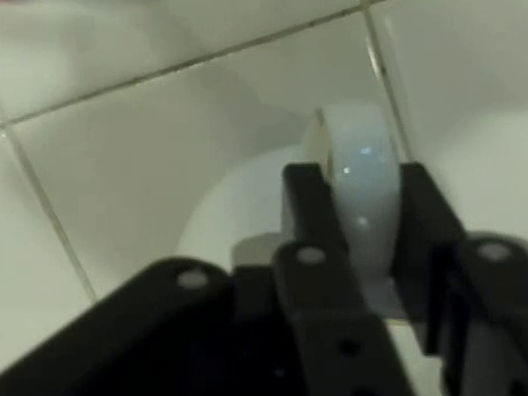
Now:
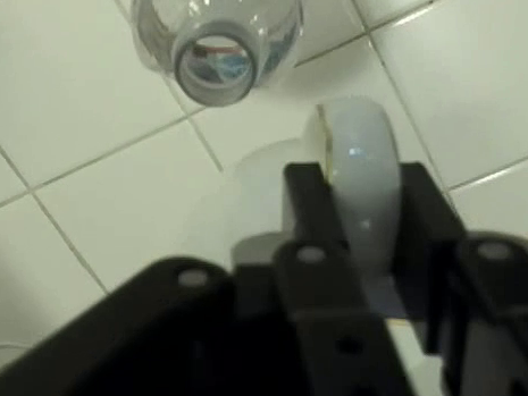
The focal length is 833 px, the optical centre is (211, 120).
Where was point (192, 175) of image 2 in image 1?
[4, 234]
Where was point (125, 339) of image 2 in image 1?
on the gripper
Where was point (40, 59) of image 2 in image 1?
out of view
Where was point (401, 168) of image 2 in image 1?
on the gripper
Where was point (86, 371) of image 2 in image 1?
on the gripper
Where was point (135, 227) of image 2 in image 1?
out of view
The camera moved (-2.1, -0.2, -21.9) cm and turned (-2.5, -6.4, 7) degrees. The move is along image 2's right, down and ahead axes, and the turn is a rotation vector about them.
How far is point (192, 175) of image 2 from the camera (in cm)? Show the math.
Match in image 1: (4, 234)
Lens distortion: small
Without the rotation = (4, 234) rotated by (2.5, 6.4, -7) degrees = (114, 213)
Shift in x = 114 - 192 = -78 px
Pixels from centre = 114 - 211 = -97 px
Depth = (focal length * move right - pixels from centre * move ahead) / shift = (833 * (-2.1) - (-97) * (-21.9)) / (-78) = (-1749.3 - 2124.3) / (-78) = -3873.6 / (-78) = 49.7 cm
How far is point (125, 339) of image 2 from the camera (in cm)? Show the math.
Match in image 1: it moves with the camera, so can't triangulate
Depth by eye: about 10.6 cm
